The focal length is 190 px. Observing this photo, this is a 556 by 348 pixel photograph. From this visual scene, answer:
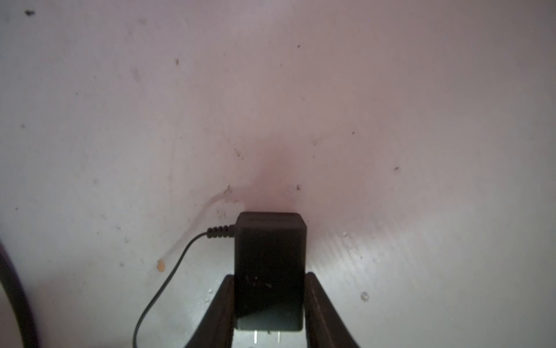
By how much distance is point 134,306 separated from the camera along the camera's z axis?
127mm

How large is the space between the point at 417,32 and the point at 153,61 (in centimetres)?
14.5

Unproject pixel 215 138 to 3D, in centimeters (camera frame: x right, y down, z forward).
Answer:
(-3.0, -1.9, 11.4)

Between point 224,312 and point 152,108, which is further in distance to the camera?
point 152,108

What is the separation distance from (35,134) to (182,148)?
95 millimetres

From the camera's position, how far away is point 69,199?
0.405ft

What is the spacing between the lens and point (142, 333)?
128 mm

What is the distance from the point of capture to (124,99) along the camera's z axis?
115 mm

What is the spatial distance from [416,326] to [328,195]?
90 millimetres

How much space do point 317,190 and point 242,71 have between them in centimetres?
7.6

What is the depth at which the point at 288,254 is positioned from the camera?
88 millimetres

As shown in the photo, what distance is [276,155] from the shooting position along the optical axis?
0.368ft

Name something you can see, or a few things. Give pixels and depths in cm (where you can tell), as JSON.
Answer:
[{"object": "thin cord", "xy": [168, 280]}, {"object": "black power adapter", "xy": [271, 256], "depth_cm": 8.8}]

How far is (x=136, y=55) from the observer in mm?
113

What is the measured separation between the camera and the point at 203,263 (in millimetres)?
121

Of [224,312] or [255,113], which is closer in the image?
[224,312]

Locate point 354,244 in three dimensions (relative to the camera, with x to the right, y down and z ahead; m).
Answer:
(0.051, 0.039, 0.113)

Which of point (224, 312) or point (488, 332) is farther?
point (488, 332)
